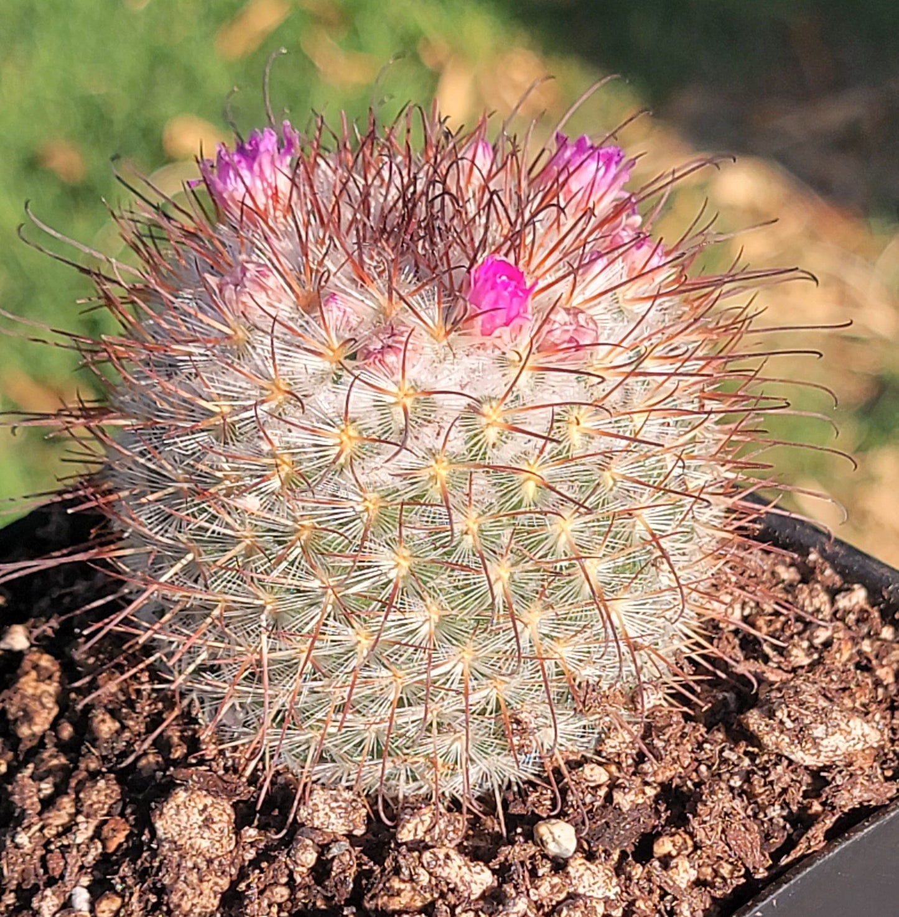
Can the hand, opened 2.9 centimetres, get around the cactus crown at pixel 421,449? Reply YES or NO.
NO

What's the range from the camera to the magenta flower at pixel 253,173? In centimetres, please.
17.8 centimetres

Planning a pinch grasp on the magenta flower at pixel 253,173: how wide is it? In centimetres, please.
1.1 centimetres

